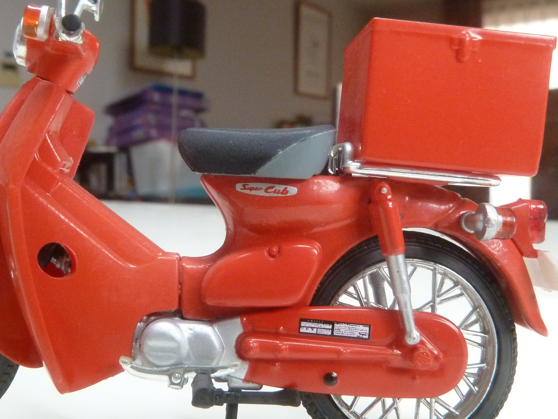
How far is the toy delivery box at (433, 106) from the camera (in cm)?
11.5
